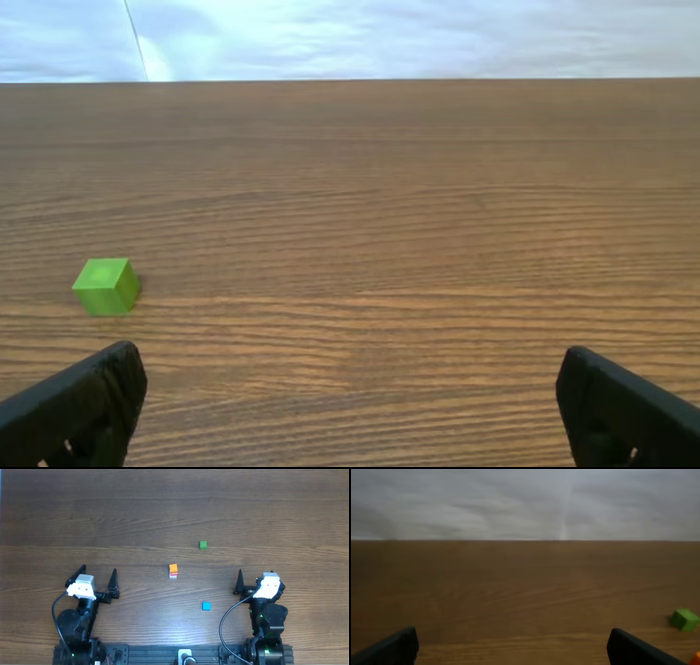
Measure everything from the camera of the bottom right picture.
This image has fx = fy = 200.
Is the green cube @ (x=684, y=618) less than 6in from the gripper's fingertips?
no
